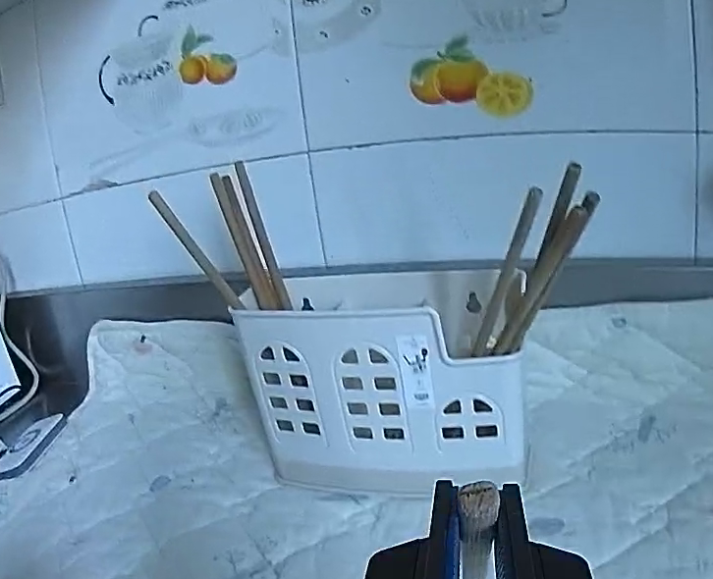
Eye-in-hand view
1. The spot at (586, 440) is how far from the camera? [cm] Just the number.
43.3
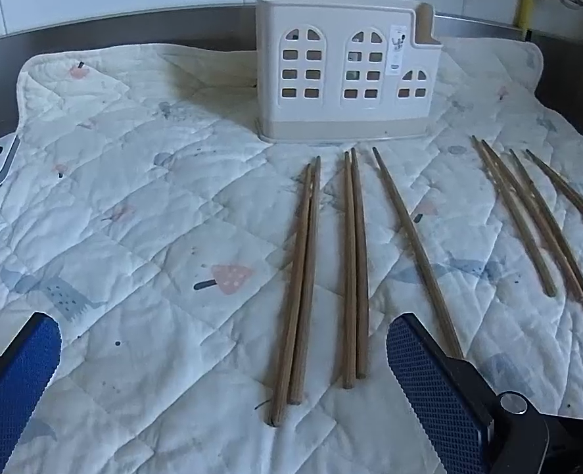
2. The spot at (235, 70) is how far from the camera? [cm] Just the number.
47.2
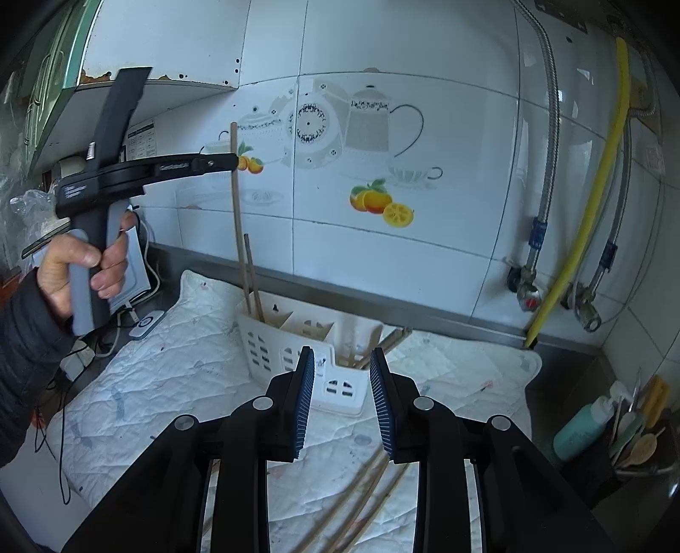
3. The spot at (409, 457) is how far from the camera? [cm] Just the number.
6.5
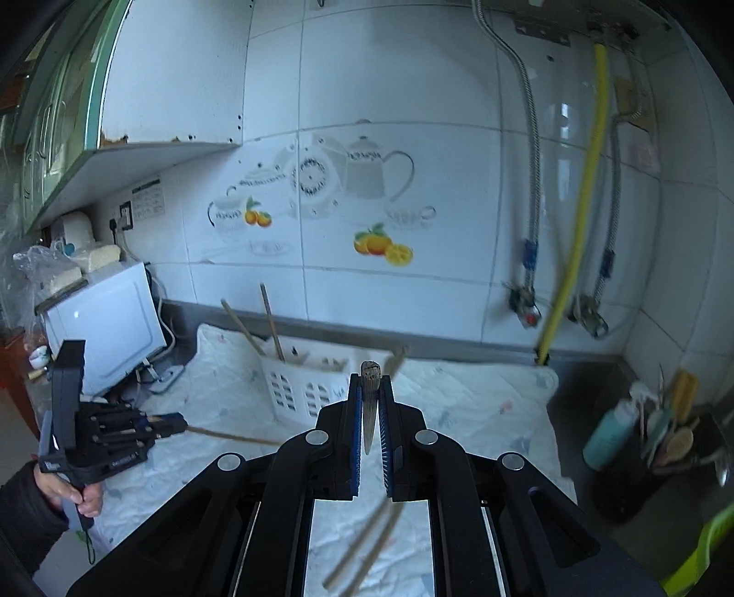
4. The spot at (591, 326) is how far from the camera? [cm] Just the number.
34.4
